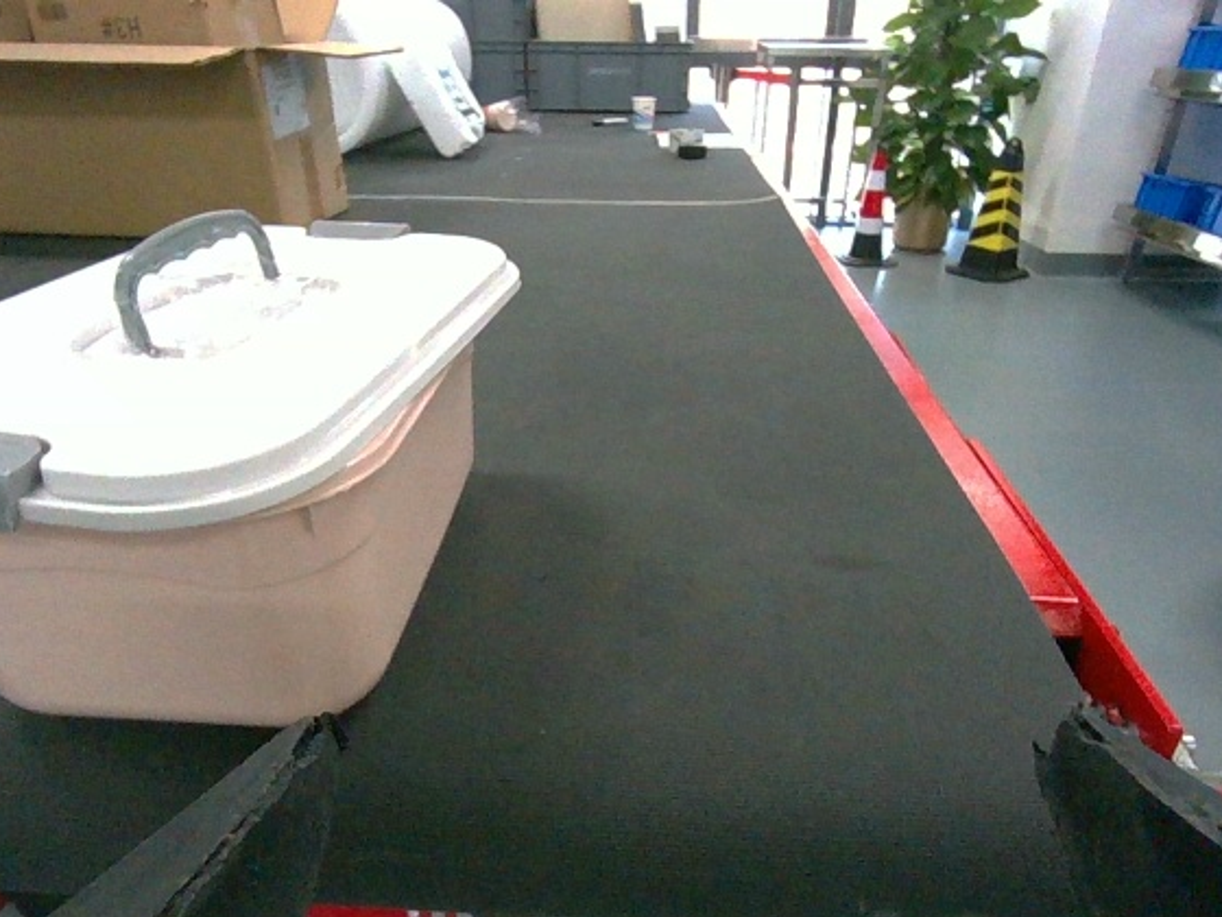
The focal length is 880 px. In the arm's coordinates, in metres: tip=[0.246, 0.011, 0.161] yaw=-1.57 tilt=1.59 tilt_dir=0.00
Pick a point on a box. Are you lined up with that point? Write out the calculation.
Box: at (182, 577)
Going straight down, the gripper lands: below the image
Error right in the image ≈ -0.178 m
Error up in the image ≈ 0.214 m
Image right, in the arm's axes = (cos(yaw), sin(yaw)) = (cos(-1.57), sin(-1.57)) = (0.001, -1.000)
Image up, in the arm's axes = (-sin(yaw), cos(yaw)) = (1.000, 0.001)
Move = error right × image right + error up × image up = -0.178 × (0.001, -1.000) + 0.214 × (1.000, 0.001) = (0.214, 0.178) m
Target = tip + move = (0.246, 0.011) + (0.214, 0.178) = (0.460, 0.189) m
Length of the move = √(0.214² + 0.178²) = 0.278 m
Lined up (within 0.02 m)? 0.278 ≥ 0.02, so no
